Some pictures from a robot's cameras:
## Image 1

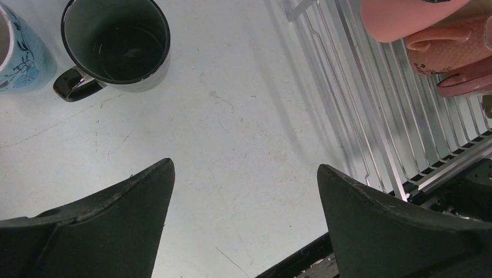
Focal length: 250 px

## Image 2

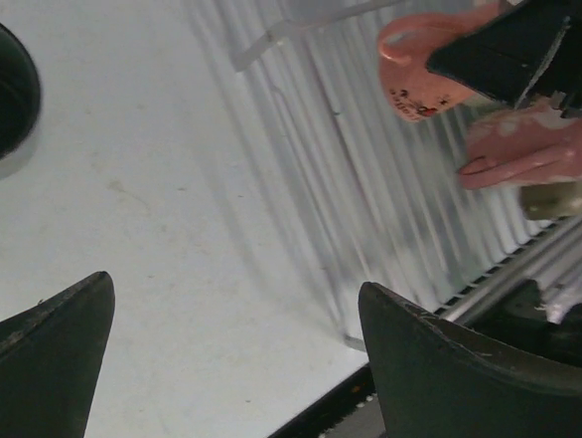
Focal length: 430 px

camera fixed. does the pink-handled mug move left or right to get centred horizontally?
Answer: Left
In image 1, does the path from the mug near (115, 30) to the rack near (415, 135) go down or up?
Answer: Down
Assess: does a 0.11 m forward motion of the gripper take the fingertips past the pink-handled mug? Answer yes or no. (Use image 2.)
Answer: No
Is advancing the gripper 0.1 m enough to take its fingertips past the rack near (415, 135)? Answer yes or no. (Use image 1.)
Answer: No
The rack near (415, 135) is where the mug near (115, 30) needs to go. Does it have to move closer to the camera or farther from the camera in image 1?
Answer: Farther
